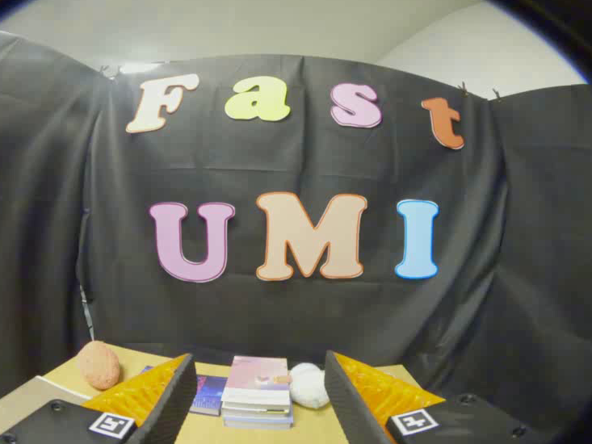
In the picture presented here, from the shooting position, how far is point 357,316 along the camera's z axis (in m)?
0.861

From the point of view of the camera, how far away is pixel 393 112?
3.028ft

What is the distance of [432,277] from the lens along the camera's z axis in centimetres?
87.7

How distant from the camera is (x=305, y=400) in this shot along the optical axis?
0.507 metres

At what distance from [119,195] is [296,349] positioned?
0.941 meters

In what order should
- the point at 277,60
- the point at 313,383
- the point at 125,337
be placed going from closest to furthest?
the point at 313,383 → the point at 125,337 → the point at 277,60

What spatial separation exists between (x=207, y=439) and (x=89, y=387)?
393mm

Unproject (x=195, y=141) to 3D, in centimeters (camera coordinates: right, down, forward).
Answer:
(-35.0, -34.6, 87.6)

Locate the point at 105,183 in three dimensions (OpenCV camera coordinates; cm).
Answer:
(-74.1, -20.5, 84.8)

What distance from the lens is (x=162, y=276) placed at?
2.741ft

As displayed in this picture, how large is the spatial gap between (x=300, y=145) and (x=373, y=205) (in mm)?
342

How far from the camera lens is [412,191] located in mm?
905

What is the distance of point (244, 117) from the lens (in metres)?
0.881

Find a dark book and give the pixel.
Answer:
(210, 394)

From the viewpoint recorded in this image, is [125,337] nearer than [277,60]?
Yes

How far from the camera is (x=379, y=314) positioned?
2.834 ft

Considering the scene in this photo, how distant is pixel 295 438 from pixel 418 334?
2.134 ft

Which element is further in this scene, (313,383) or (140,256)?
(140,256)

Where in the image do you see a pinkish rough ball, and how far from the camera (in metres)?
(98, 365), 0.464 metres
